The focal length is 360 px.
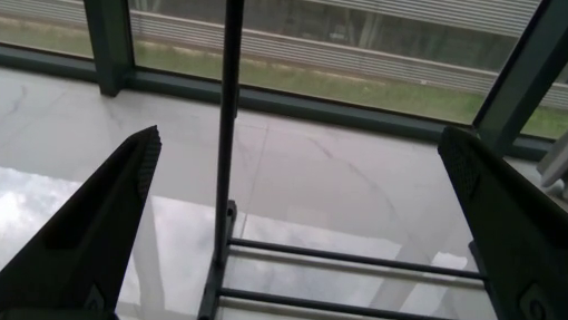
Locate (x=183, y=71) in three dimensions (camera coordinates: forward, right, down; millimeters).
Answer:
(1408, -404, -351)

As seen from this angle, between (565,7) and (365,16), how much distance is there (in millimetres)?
568

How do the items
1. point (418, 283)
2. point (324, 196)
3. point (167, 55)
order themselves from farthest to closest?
1. point (167, 55)
2. point (324, 196)
3. point (418, 283)

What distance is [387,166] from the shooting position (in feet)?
4.158

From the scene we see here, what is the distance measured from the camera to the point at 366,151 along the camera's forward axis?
1313mm

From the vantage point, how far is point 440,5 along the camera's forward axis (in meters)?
1.197

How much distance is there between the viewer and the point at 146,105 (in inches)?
51.56

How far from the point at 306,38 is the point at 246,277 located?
85.1cm

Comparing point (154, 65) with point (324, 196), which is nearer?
point (324, 196)

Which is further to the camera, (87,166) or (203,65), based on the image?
(203,65)

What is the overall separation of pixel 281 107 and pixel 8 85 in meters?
1.003

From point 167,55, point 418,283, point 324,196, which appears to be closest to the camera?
point 418,283

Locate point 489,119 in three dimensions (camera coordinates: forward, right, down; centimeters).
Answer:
(136.0, 75.2, -14.9)

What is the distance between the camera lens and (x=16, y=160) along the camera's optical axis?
1.005 metres

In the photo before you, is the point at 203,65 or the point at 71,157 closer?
the point at 71,157

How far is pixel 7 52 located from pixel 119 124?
0.599 meters

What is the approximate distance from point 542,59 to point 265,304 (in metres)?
1.097

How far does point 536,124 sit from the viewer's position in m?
1.422

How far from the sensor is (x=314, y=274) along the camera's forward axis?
35.86 inches

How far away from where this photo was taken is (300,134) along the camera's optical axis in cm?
132.4

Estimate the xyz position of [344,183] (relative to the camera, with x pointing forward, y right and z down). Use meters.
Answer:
(1.171, 0.189, 0.073)

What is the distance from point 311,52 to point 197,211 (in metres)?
0.718

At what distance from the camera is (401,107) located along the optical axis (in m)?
1.429
